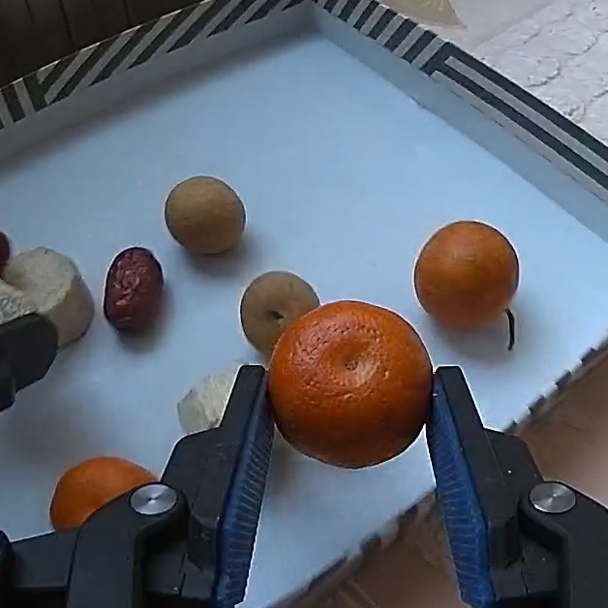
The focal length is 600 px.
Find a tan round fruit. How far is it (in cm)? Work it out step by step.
Position in the image: (201, 213)
Opposite edges: (165, 215), (245, 215)
Size in the image = 245 - 165 = 80 px
Actual size ≈ 2.7 cm
Depth = focal length · actual size / size in the image = 600 · 2.7 / 80 = 20.2 cm
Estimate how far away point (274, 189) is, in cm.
22.6
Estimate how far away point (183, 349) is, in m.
0.180
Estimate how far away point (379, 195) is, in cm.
22.5
